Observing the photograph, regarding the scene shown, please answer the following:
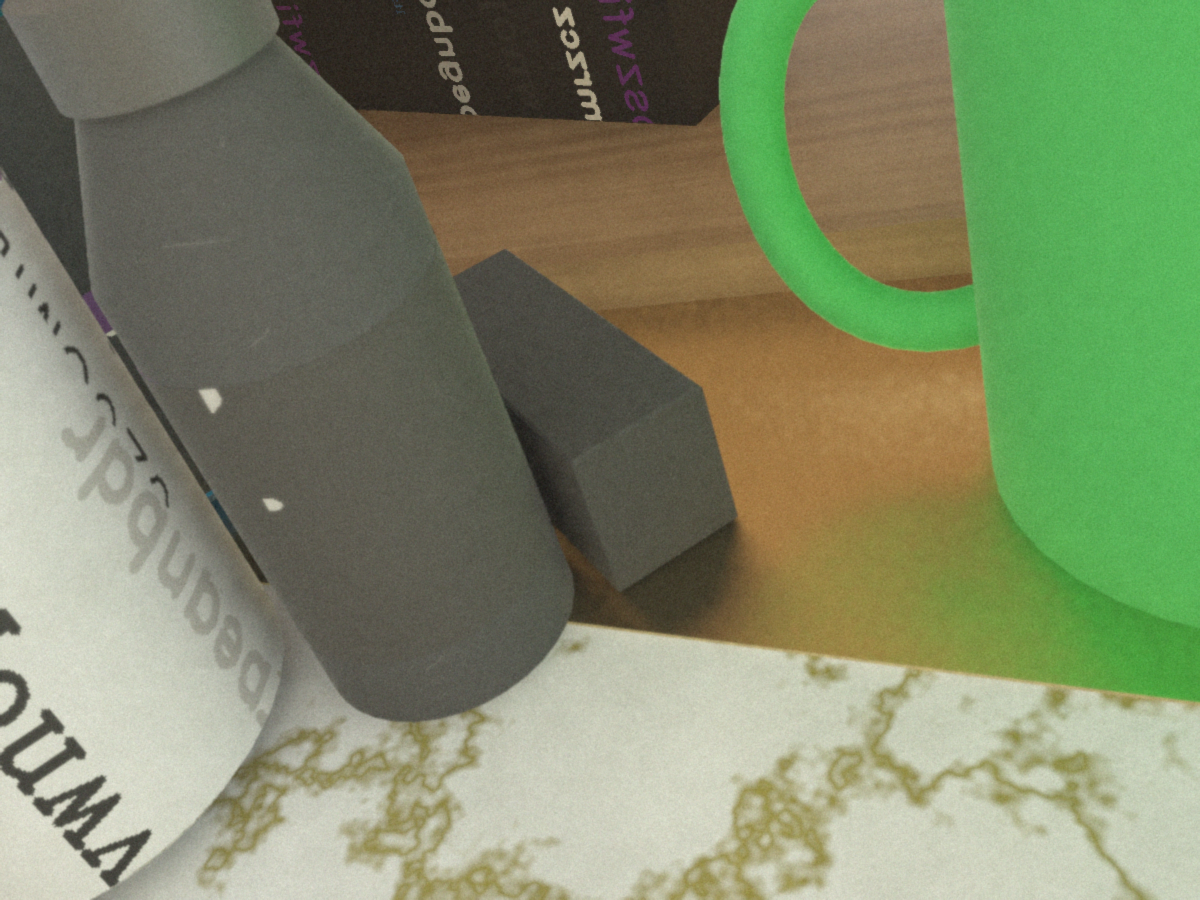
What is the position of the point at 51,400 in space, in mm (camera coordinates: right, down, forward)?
(-74, -7, 169)

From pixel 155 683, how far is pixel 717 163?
0.181 meters

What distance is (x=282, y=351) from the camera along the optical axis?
0.162m

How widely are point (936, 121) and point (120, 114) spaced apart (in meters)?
0.195

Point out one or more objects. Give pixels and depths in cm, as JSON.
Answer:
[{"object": "bottle", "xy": [306, 346], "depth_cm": 16.2}]

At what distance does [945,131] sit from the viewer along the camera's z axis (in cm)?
28.3

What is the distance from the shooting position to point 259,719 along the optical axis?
0.208 metres

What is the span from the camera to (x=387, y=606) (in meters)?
0.190

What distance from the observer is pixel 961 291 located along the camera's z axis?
205mm

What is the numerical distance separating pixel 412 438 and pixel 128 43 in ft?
0.204

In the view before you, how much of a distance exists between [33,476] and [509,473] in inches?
2.68

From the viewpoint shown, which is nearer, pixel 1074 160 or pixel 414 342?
pixel 1074 160

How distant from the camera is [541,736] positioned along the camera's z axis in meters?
0.199

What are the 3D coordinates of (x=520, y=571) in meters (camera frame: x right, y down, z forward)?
(-0.013, 0.019, 0.201)

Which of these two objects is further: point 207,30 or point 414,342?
point 414,342

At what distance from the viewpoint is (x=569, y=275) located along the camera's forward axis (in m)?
0.286

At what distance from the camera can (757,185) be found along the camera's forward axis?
19.8cm

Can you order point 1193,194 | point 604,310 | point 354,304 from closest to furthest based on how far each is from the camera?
point 1193,194, point 354,304, point 604,310
